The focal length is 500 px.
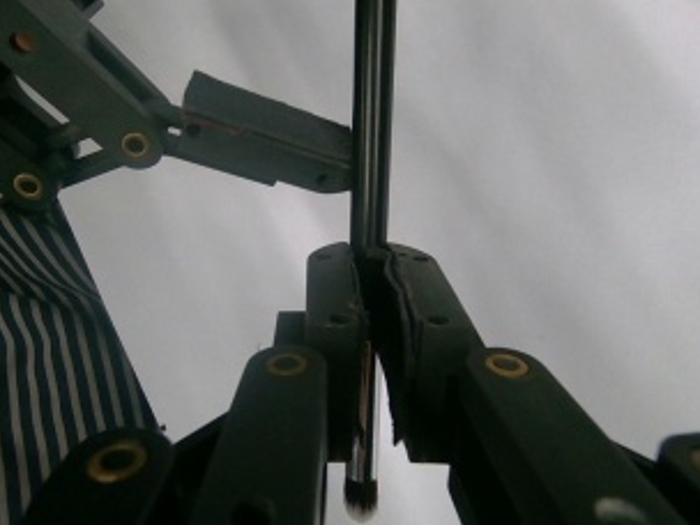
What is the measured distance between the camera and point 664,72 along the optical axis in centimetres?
17.4

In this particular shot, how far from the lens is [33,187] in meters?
0.103

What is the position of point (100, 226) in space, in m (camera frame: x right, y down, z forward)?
(-0.109, -0.016, 0.213)

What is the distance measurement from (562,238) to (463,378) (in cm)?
12.3

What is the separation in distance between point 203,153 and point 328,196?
102mm

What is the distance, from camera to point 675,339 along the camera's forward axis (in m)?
0.167

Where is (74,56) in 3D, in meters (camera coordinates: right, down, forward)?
(-0.045, -0.033, 0.079)

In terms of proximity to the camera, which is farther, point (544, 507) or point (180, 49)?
point (180, 49)

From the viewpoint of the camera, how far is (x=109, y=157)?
10.2 cm

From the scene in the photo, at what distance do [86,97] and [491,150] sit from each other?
0.141 metres

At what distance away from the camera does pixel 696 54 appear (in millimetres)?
173

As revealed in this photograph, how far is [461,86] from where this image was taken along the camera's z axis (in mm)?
187

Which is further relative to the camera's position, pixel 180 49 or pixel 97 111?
pixel 180 49

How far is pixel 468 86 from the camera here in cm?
18.6

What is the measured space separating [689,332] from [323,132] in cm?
14.3

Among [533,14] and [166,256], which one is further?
[166,256]

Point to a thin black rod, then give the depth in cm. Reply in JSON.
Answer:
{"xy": [367, 130], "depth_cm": 8.4}

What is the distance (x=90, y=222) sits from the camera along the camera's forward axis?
8.44 inches
